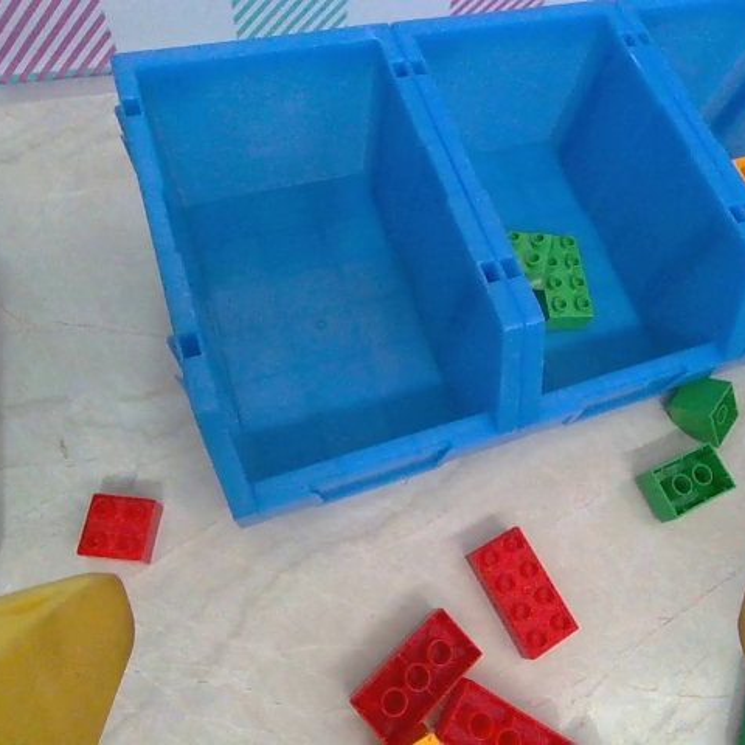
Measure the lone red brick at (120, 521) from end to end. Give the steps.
Real size ~ 3.2 cm
Edge pixels: (116, 559), (124, 496)
Apparent size = sqrt((124 - 116)**2 + (559 - 496)**2) = 64 px
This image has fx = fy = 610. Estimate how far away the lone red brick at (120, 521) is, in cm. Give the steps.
Distance = focal length * real size / apparent size = 610 * 3.2 / 64 = 30.5 cm
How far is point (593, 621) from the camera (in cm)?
35.0
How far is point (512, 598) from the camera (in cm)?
33.1
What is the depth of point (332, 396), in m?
0.374
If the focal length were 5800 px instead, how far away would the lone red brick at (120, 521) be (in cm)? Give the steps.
Distance = focal length * real size / apparent size = 5800 * 3.2 / 64 = 290.0 cm
